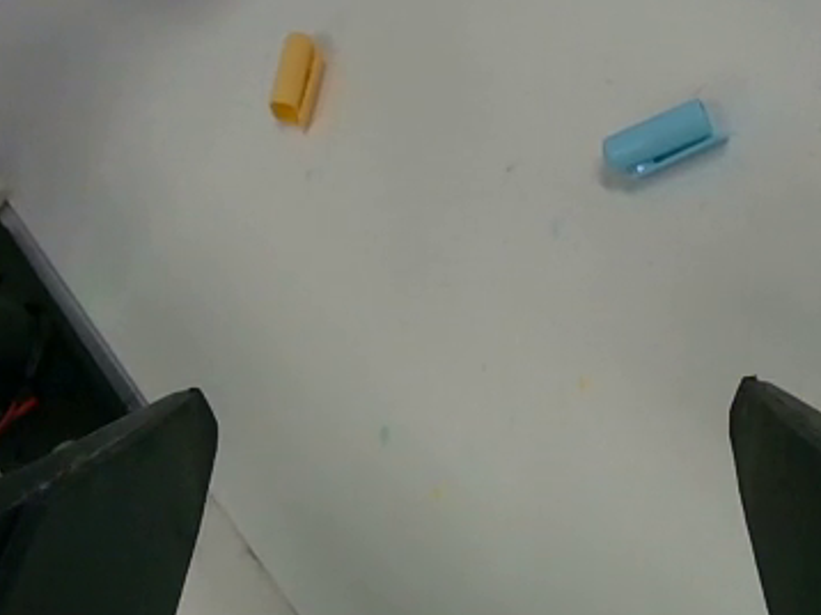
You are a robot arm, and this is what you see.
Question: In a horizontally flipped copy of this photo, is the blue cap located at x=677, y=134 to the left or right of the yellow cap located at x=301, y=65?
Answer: left

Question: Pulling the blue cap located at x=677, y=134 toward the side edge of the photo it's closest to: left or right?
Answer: right

